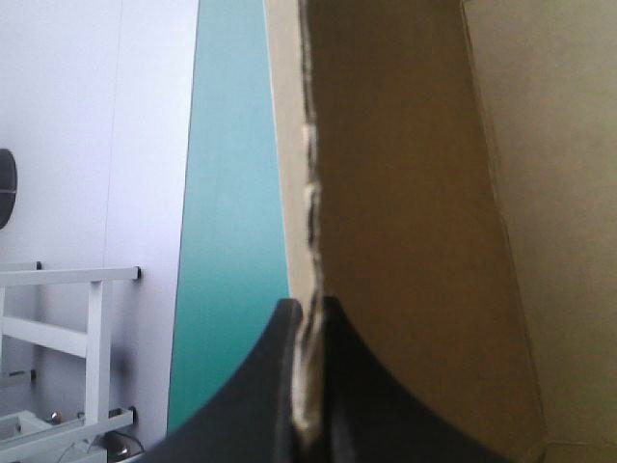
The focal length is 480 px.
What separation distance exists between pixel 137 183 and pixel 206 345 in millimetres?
1850

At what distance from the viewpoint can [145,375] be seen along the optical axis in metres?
2.228

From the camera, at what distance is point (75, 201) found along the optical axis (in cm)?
239.2

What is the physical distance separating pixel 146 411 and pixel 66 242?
931 mm

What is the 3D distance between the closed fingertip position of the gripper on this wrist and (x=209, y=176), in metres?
0.375

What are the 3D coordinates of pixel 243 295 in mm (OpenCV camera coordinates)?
(-56, 80, 435)

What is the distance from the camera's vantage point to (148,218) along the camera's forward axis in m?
2.146

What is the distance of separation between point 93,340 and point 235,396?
2735 mm

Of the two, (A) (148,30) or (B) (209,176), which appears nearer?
(B) (209,176)

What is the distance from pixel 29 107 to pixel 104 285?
1.140 meters

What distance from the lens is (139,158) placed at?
2.156 m

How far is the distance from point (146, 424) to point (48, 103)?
1.727m

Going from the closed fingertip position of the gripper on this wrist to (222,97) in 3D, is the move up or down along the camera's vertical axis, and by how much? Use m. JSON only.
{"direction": "up", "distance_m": 0.140}

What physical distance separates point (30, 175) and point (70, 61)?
2.271 feet

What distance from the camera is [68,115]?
8.062 ft

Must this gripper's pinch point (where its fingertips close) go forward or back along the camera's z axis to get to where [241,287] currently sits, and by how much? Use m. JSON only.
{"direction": "forward", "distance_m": 0.318}

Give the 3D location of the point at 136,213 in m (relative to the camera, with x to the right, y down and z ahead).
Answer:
(-0.767, 0.027, 2.186)

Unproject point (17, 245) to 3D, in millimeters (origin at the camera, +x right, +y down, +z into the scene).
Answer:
(-1631, 215, 2744)

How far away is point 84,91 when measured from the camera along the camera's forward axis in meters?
2.379

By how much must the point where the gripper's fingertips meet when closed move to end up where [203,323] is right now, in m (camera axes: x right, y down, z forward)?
(-0.099, 0.081, 0.345)

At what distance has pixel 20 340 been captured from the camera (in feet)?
10.045

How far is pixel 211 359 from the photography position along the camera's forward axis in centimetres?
45.3

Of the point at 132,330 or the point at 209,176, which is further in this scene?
the point at 132,330

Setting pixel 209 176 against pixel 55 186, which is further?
pixel 55 186

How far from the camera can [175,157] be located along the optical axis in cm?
203.5
